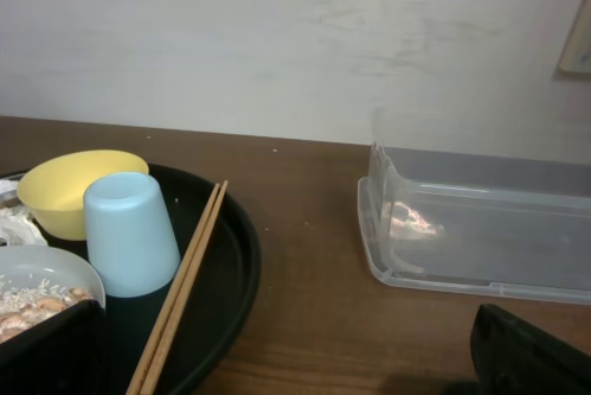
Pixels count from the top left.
Would moving the gripper right in the camera's view bring it closer to the blue cup?
1: no
2: yes

1

Would the horizontal pixel coordinate of the centre be larger than that of the blue cup?
1: yes
2: no

1

